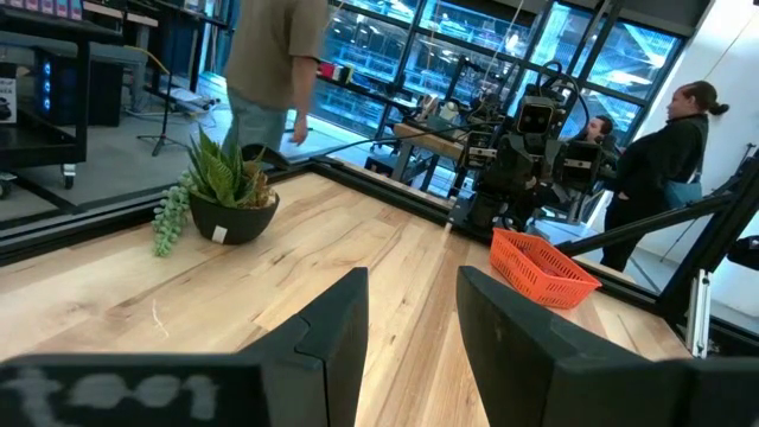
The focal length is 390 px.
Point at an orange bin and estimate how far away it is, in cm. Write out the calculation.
Position in the image: (543, 274)
Edges: (493, 236), (579, 302)
Apparent size = sqrt((579 - 493)^2 + (302 - 236)^2) = 108 px
Real size: about 15.9 cm
Depth = focal length * real size / apparent size = 390 * 15.9 / 108 = 57.4 cm
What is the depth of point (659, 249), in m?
3.478
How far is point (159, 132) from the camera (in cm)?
326.9
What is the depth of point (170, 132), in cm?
330.9
